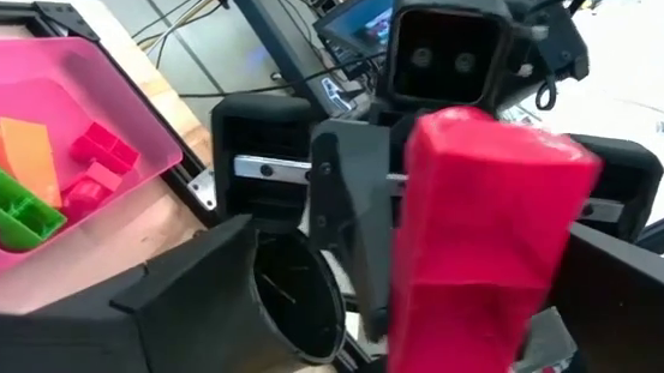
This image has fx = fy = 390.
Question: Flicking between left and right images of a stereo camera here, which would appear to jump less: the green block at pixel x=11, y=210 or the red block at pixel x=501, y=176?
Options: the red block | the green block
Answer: the green block

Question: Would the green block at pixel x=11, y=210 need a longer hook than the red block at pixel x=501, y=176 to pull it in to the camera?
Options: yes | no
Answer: yes

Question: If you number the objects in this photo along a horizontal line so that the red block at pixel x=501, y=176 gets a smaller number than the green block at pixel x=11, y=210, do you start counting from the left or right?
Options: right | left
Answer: right

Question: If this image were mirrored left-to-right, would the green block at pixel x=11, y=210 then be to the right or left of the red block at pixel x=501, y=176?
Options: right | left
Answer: right

